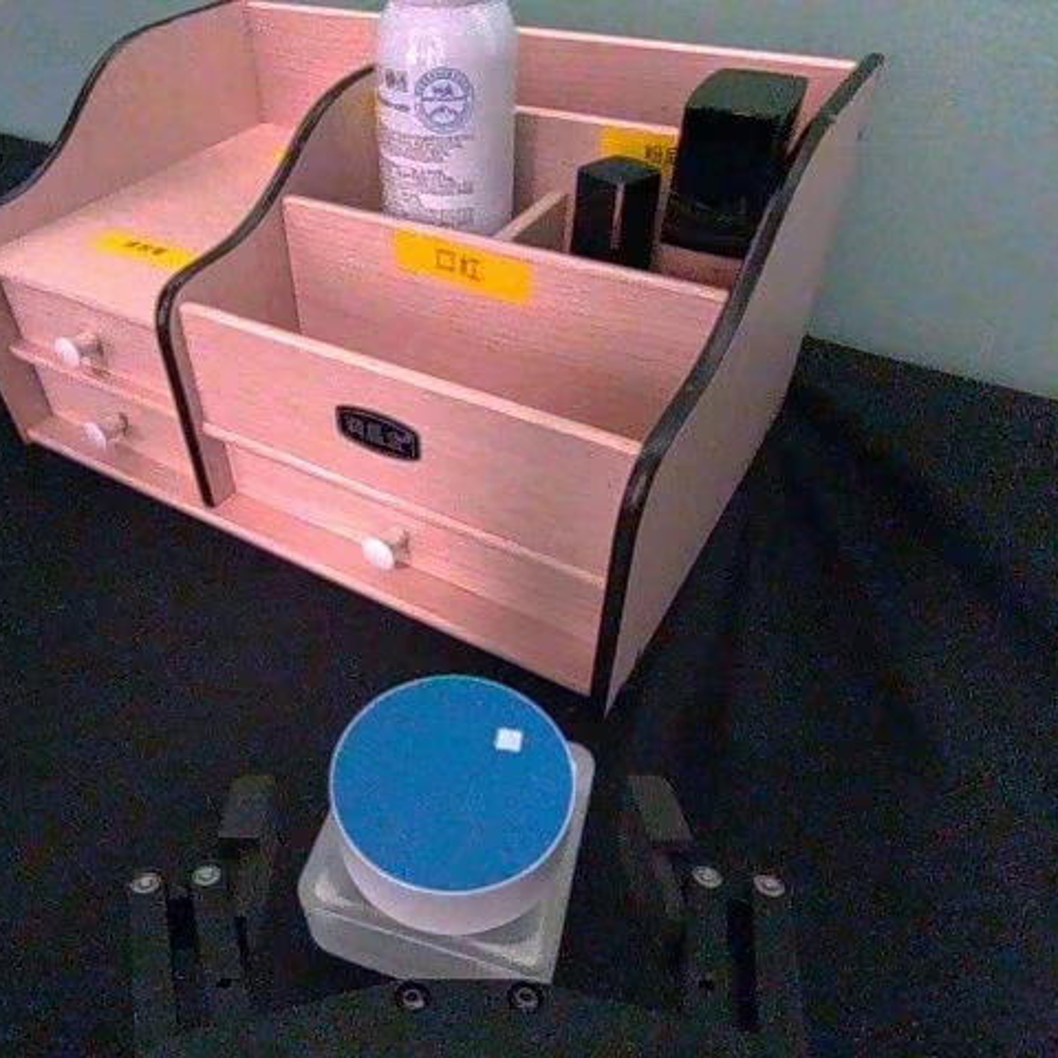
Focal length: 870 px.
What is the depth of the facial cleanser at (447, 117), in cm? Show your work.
Physical span ≈ 4.3 cm
Opposite edges: (378, 117), (514, 117)
Apparent span = 514 − 378 = 136 px
Distance = focal length × physical span / apparent span = 870 × 4.3 / 136 = 27.5 cm
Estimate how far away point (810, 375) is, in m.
0.38
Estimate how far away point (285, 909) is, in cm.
22.5
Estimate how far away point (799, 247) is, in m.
0.27
